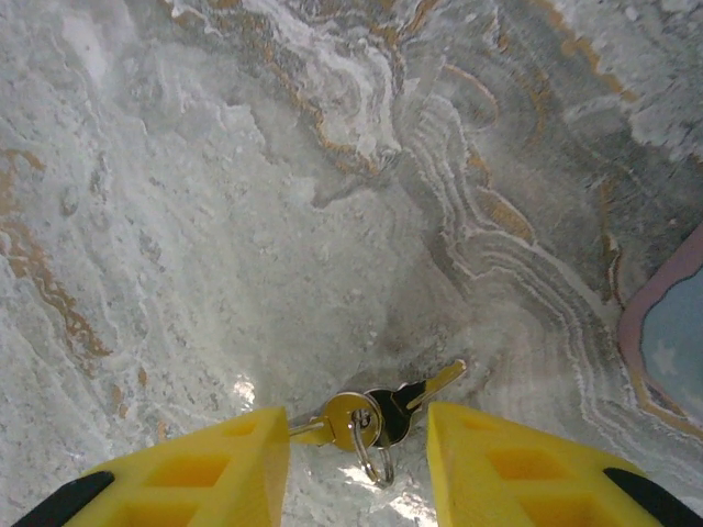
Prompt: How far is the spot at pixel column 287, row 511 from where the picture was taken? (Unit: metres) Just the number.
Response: 0.11

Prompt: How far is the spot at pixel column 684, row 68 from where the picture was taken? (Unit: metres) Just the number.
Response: 0.09

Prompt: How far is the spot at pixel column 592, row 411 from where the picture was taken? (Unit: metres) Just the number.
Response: 0.10

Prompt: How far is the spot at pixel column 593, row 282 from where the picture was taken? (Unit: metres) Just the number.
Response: 0.10

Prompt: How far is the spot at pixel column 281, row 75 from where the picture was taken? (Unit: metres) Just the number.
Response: 0.10

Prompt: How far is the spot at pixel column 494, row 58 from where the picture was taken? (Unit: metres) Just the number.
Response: 0.09

